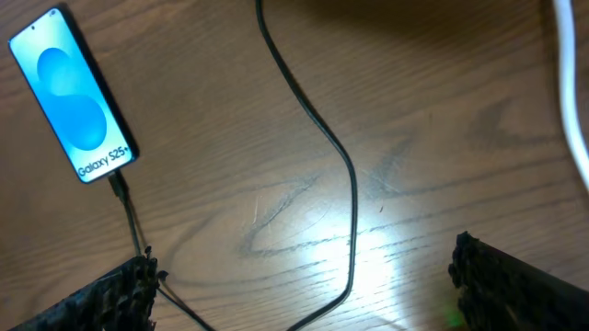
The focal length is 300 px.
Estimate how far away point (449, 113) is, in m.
0.240
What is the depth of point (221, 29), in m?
0.259
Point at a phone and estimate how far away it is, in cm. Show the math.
Pixel: (50, 50)
Opposite edges: (35, 21), (112, 170)
Size in the image = √((112 − 35)² + (170 − 21)²) = 168 px
Real size ≈ 15.6 cm
Depth = focal length × real size ÷ size in the image = 300 × 15.6 ÷ 168 = 27.9 cm
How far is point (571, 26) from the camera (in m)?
0.206
